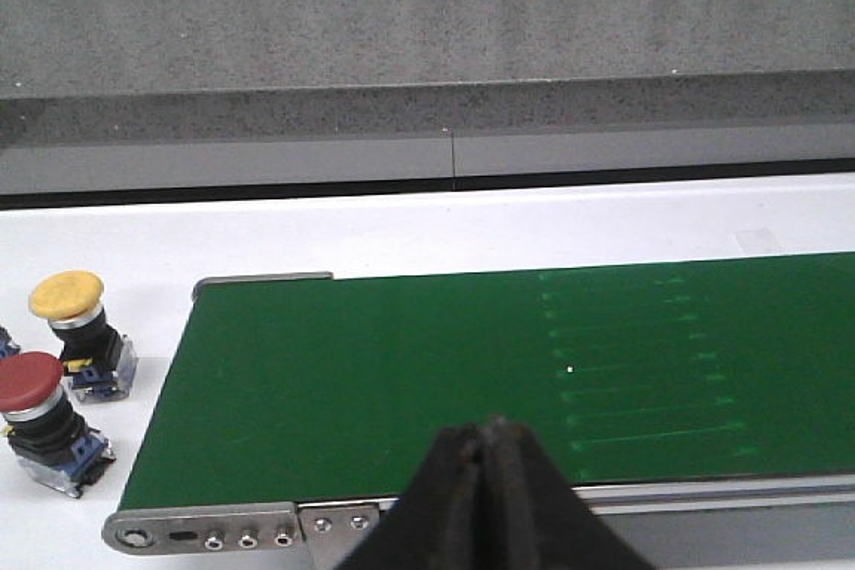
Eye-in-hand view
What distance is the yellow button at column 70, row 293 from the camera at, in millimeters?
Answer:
404 mm.
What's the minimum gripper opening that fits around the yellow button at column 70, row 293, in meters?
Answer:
0.036 m.
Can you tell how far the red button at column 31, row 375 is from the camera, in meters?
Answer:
0.358 m.
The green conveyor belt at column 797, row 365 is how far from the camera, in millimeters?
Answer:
360 mm.
